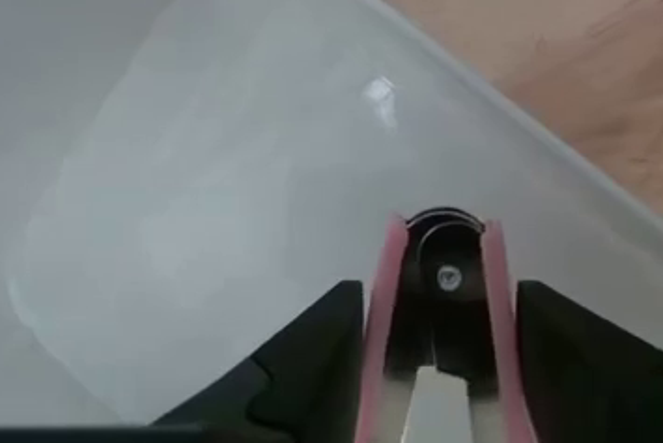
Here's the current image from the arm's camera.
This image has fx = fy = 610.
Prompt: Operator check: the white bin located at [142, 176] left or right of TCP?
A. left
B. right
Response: A

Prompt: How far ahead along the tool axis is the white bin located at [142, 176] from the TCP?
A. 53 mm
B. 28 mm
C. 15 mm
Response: A

